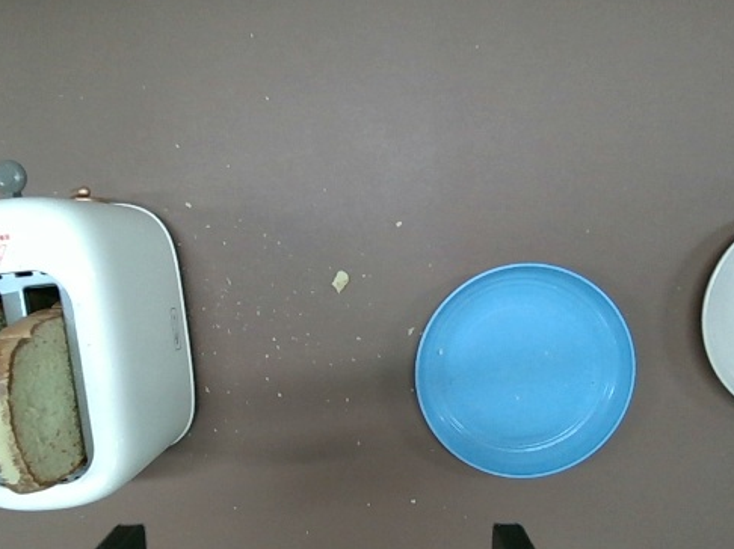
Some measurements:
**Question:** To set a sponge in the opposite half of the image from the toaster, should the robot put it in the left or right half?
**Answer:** right

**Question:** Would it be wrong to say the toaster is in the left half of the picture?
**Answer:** no

